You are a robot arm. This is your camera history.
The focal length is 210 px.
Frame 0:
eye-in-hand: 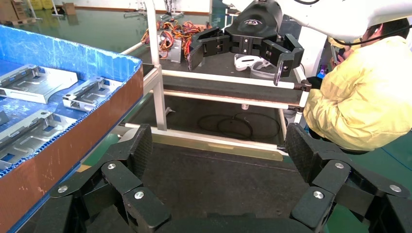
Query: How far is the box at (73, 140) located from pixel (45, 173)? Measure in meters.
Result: 0.048 meters
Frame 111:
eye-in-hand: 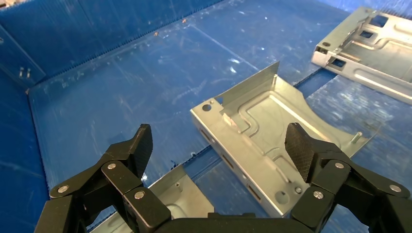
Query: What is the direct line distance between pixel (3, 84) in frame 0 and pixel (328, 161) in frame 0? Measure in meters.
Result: 0.570 meters
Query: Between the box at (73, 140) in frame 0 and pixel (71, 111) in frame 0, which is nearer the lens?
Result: The box at (73, 140) in frame 0
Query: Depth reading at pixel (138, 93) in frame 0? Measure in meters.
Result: 0.436 meters
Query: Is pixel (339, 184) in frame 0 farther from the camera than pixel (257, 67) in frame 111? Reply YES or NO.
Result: NO
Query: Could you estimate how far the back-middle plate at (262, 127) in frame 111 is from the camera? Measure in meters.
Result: 0.196 meters
